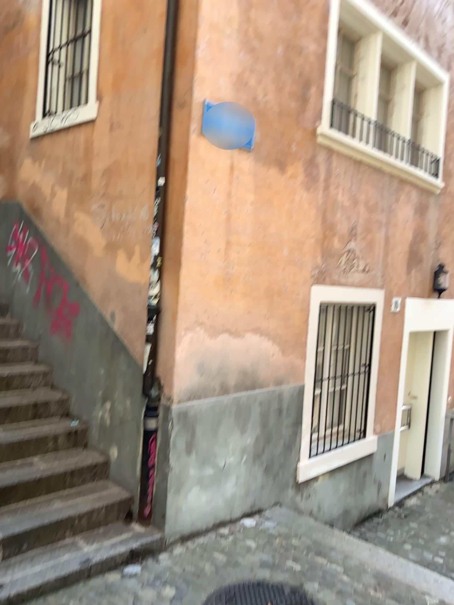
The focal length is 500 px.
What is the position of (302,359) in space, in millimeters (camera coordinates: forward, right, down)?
(4387, 651, 510)

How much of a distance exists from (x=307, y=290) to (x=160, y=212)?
1.55 metres

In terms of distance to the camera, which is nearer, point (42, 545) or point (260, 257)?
point (42, 545)

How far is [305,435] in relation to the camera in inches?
177

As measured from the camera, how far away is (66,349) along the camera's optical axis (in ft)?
13.9

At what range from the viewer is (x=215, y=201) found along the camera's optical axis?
3.53m

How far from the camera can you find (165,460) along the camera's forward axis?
336cm

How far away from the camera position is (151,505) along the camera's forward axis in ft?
11.1

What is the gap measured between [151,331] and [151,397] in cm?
47

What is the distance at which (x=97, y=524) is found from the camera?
3.32 meters

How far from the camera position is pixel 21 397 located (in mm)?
3869

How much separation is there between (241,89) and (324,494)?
3717 millimetres

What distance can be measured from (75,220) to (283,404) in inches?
91.5

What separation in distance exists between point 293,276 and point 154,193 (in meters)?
1.37

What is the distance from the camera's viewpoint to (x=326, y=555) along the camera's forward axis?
3471mm

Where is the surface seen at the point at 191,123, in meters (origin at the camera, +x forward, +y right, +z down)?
(3.31, -0.24, -1.17)

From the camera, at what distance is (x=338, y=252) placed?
15.4ft

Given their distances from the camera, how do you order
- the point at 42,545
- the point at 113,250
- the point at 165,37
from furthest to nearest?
the point at 113,250, the point at 165,37, the point at 42,545

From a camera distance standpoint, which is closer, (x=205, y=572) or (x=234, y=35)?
(x=205, y=572)

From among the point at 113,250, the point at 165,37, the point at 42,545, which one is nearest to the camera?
the point at 42,545

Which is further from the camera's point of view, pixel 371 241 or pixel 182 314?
pixel 371 241

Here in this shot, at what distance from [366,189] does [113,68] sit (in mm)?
2541

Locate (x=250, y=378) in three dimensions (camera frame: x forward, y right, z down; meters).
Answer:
(3.95, 0.18, 0.61)
